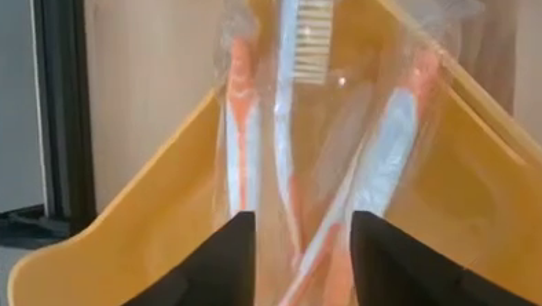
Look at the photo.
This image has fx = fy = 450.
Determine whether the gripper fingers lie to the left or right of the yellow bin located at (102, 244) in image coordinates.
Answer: right
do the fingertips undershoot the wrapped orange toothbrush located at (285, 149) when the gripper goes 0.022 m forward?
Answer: yes
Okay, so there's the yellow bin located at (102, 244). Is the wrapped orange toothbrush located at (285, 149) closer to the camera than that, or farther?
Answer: closer
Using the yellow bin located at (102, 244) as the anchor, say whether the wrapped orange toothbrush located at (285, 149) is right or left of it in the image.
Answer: right
